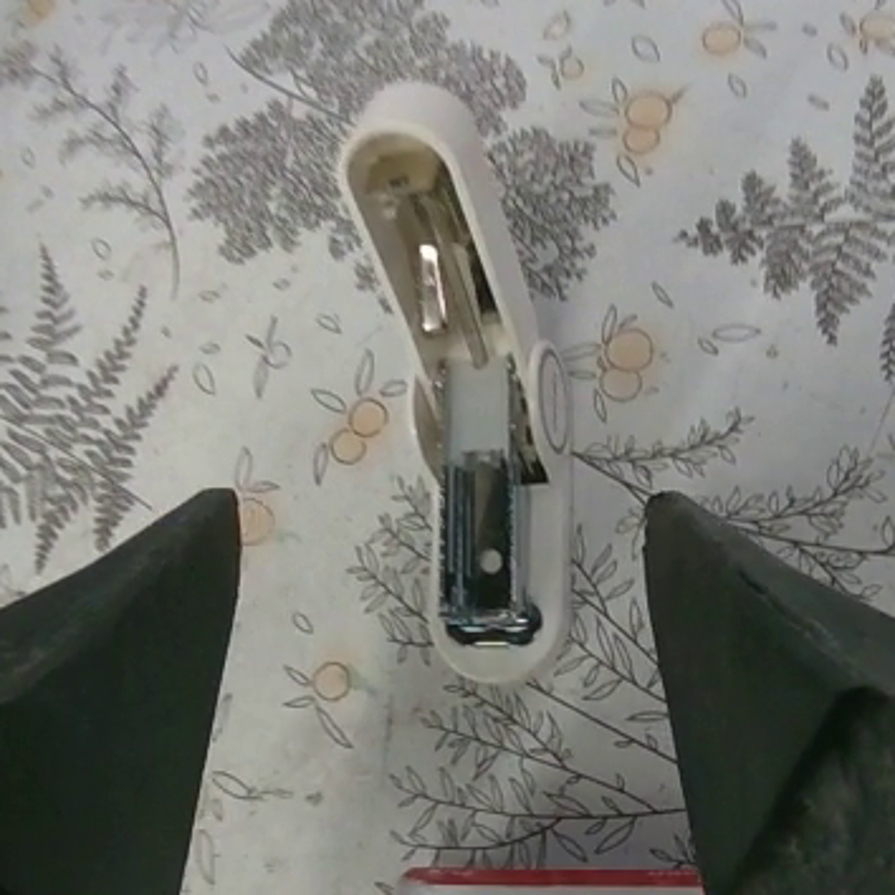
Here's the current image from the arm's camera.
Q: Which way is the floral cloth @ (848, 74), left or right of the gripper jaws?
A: Right for the floral cloth @ (848, 74).
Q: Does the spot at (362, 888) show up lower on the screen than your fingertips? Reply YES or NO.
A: YES.
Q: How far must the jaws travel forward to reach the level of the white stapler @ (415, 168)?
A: 5.4 cm ahead.
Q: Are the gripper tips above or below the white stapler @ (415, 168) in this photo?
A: In the photo, the gripper tips are below the white stapler @ (415, 168).
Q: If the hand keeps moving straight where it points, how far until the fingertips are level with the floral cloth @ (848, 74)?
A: 11.0 cm.
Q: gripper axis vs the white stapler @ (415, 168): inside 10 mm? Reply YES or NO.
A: NO.
